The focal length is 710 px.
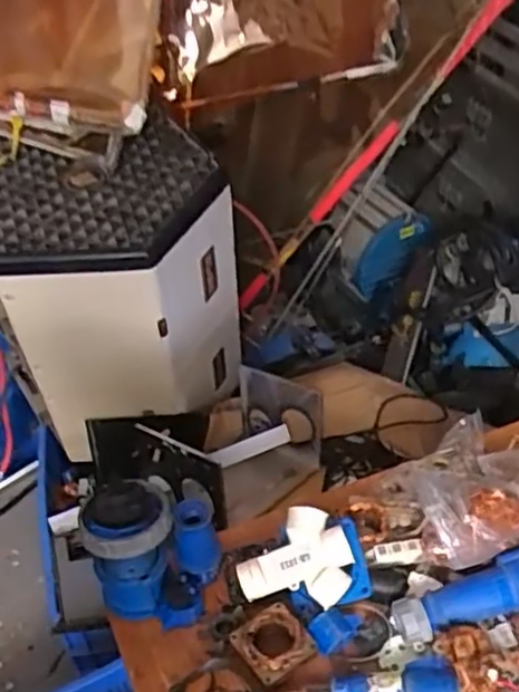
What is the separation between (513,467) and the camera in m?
1.062

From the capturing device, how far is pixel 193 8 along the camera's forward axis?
155.9 cm

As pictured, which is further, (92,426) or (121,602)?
(92,426)

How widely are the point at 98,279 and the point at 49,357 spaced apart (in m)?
0.233

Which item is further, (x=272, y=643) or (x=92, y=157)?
(x=92, y=157)

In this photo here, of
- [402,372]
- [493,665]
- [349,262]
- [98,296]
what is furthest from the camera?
[349,262]

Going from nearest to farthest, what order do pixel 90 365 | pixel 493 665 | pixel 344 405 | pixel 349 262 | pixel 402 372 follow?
pixel 493 665 < pixel 90 365 < pixel 344 405 < pixel 402 372 < pixel 349 262

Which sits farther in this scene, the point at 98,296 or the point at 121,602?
the point at 98,296

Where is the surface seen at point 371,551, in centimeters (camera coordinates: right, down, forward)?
(15.1, 28.0, 92.9)

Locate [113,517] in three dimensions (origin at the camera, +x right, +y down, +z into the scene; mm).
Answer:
(-174, 204, 818)

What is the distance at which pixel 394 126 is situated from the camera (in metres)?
1.657

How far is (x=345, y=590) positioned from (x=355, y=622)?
0.132 feet

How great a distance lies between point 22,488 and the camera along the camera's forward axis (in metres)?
1.889

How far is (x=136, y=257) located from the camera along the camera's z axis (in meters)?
1.202

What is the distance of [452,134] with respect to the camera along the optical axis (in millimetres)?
2194

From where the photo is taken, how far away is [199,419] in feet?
4.877

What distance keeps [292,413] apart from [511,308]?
0.640 metres

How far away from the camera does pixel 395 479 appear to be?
1080 mm

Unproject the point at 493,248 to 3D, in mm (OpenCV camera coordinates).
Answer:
(558, -223, 1746)

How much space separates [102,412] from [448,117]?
138.4 cm

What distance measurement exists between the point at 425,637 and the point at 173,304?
758 mm

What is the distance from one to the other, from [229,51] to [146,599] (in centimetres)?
117.9

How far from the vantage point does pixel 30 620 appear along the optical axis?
1.672 meters
